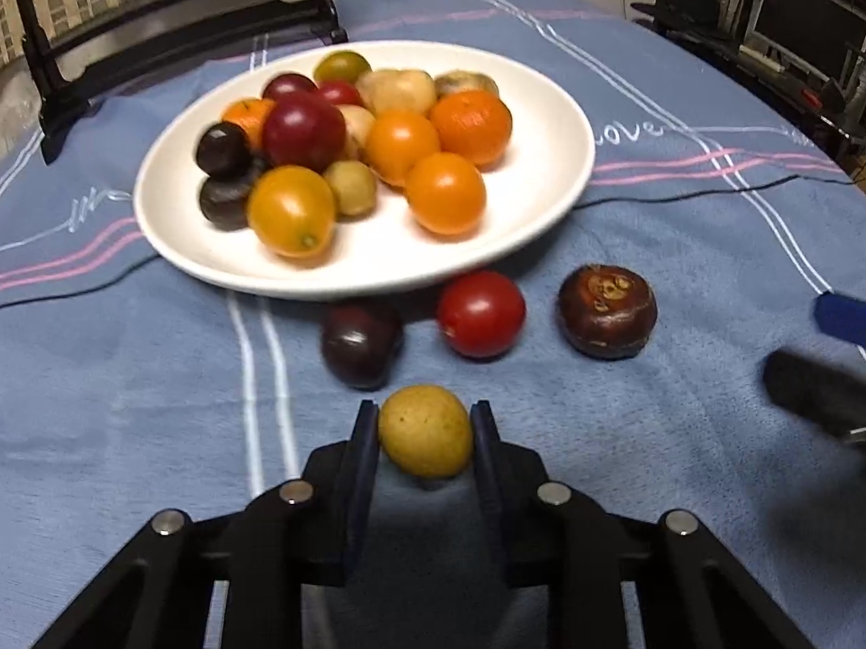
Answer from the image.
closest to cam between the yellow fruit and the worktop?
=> yellow fruit
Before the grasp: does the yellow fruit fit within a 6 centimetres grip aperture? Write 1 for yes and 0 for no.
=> 1
